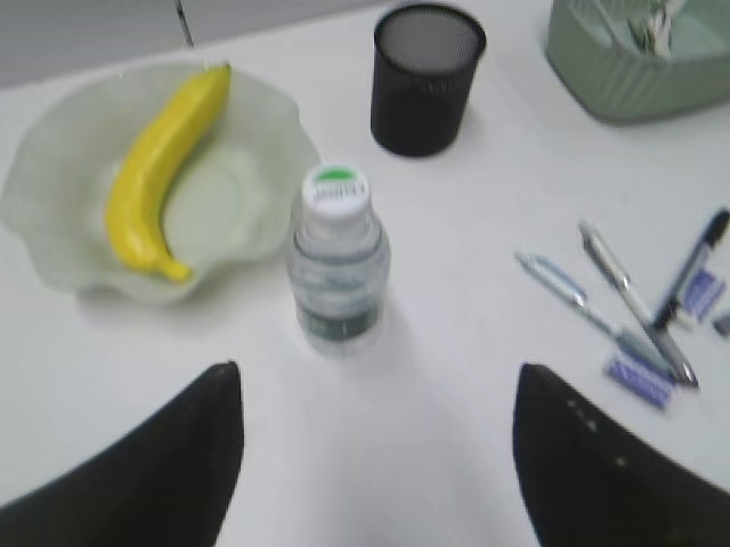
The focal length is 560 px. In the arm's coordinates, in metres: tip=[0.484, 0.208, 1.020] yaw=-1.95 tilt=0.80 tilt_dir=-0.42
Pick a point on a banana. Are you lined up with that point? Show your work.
Banana: at (155, 156)
Going straight down, the gripper lands at: (353, 480)
Error right in the picture ≈ -0.150 m
Error up in the picture ≈ 0.219 m
Picture right, in the arm's axes = (cos(yaw), sin(yaw)) = (cos(-1.95), sin(-1.95)) = (-0.370, -0.929)
Picture up, in the arm's axes = (-sin(yaw), cos(yaw)) = (0.929, -0.370)
Move = error right × picture right + error up × picture up = -0.150 × (-0.370, -0.929) + 0.219 × (0.929, -0.370) = (0.259, 0.058) m
Goal = tip + move = (0.484, 0.208) + (0.259, 0.058) = (0.743, 0.266) m
Length of the move = √(0.259² + 0.058²) = 0.265 m
Lined up (within 0.02 m)? 0.265 ≥ 0.02, so no
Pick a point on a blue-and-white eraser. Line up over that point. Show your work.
Blue-and-white eraser: at (624, 369)
Going straight down, the gripper lands at: (353, 480)
Error right in the picture ≈ 0.180 m
Error up in the picture ≈ 0.070 m
Picture right, in the arm's axes = (cos(yaw), sin(yaw)) = (cos(-1.95), sin(-1.95)) = (-0.370, -0.929)
Picture up, in the arm's axes = (-sin(yaw), cos(yaw)) = (0.929, -0.370)
Move = error right × picture right + error up × picture up = 0.180 × (-0.370, -0.929) + 0.070 × (0.929, -0.370) = (-0.002, -0.193) m
Goal = tip + move = (0.484, 0.208) + (-0.002, -0.193) = (0.482, 0.015) m
Length of the move = √((-0.002)² + (-0.193)²) = 0.193 m
Lined up already (within 0.02 m)? 0.193 ≥ 0.02, so no
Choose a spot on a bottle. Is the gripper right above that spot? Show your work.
Bottle: at (338, 259)
Going straight down, the gripper lands at: (353, 480)
Error right in the picture ≈ -0.011 m
Error up in the picture ≈ 0.093 m
Picture right, in the arm's axes = (cos(yaw), sin(yaw)) = (cos(-1.95), sin(-1.95)) = (-0.370, -0.929)
Picture up, in the arm's axes = (-sin(yaw), cos(yaw)) = (0.929, -0.370)
Move = error right × picture right + error up × picture up = -0.011 × (-0.370, -0.929) + 0.093 × (0.929, -0.370) = (0.090, -0.024) m
Goal = tip + move = (0.484, 0.208) + (0.090, -0.024) = (0.574, 0.184) m
Length of the move = √(0.090² + (-0.024)²) = 0.093 m
Lined up (within 0.02 m)? 0.093 ≥ 0.02, so no
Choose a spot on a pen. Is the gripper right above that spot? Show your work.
Pen: at (607, 262)
Going straight down, the gripper lands at: (353, 480)
Error right in the picture ≈ 0.185 m
Error up in the picture ≈ 0.151 m
Picture right, in the arm's axes = (cos(yaw), sin(yaw)) = (cos(-1.95), sin(-1.95)) = (-0.370, -0.929)
Picture up, in the arm's axes = (-sin(yaw), cos(yaw)) = (0.929, -0.370)
Move = error right × picture right + error up × picture up = 0.185 × (-0.370, -0.929) + 0.151 × (0.929, -0.370) = (0.072, -0.228) m
Goal = tip + move = (0.484, 0.208) + (0.072, -0.228) = (0.556, -0.020) m
Length of the move = √(0.072² + (-0.228)²) = 0.239 m
Lined up (within 0.02 m)? 0.239 ≥ 0.02, so no
